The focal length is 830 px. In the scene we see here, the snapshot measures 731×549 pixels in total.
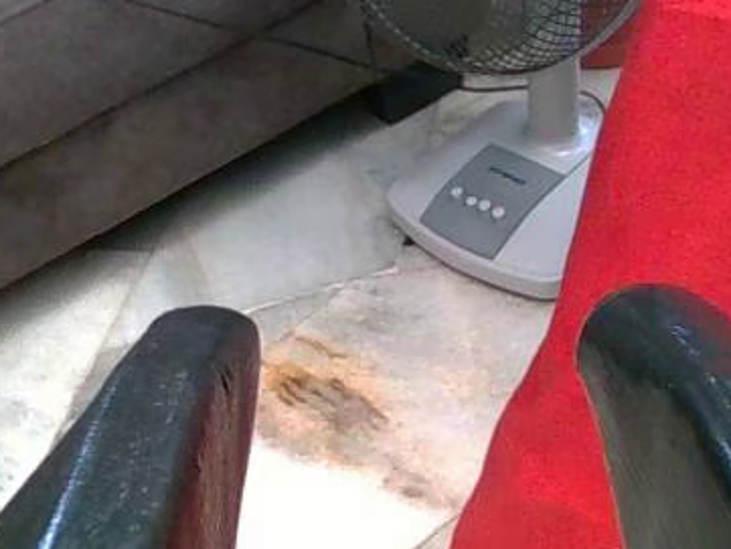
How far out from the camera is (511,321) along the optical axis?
0.764m

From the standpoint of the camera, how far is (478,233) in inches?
30.93

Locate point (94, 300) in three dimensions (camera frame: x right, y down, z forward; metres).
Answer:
(-0.286, 0.028, 0.865)

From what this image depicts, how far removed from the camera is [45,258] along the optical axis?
0.800 metres

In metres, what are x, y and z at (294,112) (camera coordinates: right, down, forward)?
(-0.075, -0.170, 0.869)

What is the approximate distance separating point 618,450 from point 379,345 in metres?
0.678

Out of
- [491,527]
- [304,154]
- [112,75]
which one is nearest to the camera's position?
[491,527]

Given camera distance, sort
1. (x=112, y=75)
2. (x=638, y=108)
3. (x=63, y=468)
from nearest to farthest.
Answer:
(x=63, y=468), (x=638, y=108), (x=112, y=75)

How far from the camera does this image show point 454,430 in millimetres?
696

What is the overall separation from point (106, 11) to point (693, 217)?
0.514 metres

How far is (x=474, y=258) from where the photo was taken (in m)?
0.781

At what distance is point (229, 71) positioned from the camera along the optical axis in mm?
793

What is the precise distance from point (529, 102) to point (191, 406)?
0.791 meters

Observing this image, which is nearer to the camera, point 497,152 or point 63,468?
point 63,468

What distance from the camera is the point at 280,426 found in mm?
725

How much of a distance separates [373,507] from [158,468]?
2.037 feet

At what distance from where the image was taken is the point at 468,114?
0.981 metres

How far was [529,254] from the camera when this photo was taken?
0.758 m

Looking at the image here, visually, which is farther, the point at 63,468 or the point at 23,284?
the point at 23,284

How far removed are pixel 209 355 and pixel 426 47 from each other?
0.574 metres

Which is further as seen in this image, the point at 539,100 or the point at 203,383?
the point at 539,100

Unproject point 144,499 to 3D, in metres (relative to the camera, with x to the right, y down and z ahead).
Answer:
(-0.016, 0.017, 0.061)

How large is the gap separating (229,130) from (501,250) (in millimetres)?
298
